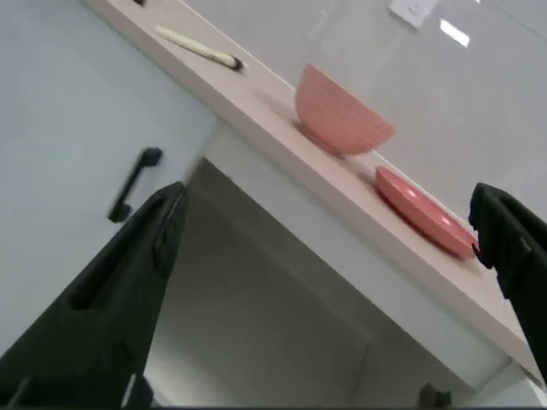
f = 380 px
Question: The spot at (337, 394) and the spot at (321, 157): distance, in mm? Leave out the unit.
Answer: 468

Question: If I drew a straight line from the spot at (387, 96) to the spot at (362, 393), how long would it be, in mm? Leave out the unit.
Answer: 634

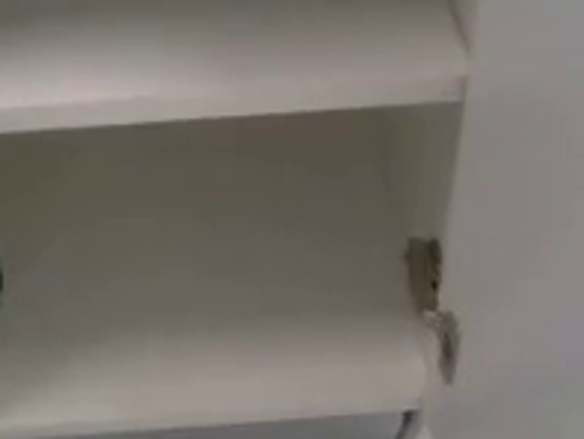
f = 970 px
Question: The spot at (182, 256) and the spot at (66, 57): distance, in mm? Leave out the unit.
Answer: 281

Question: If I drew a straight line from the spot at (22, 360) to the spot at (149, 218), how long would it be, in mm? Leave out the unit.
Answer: 164

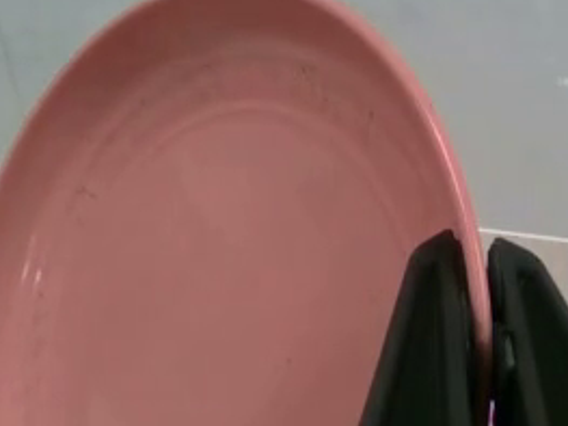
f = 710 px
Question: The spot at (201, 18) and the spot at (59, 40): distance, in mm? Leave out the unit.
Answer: 686

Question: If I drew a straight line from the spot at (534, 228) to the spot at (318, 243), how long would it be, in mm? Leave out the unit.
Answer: 635

